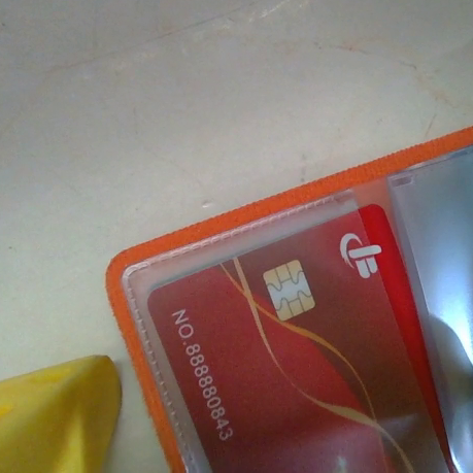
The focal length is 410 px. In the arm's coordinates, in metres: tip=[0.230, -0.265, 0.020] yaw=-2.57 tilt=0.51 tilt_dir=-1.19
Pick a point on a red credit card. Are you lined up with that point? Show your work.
Red credit card: pixel (281, 338)
Spot straight below the gripper: (298, 375)
Error right in the picture: about -0.004 m
Error up in the picture: about 0.010 m
Picture right, in the arm's axes = (cos(yaw), sin(yaw)) = (cos(-2.57), sin(-2.57)) = (-0.841, -0.541)
Picture up, in the arm's axes = (-sin(yaw), cos(yaw)) = (0.541, -0.841)
Move = error right * picture right + error up * picture up = -0.004 * (-0.841, -0.541) + 0.010 * (0.541, -0.841) = (0.009, -0.006) m
Target = tip + move = (0.230, -0.265) + (0.009, -0.006) = (0.239, -0.271) m
Length of the move = sqrt(0.009^2 + (-0.006)^2) = 0.011 m
Lined up (within 0.02 m)? 0.011 < 0.02, so yes
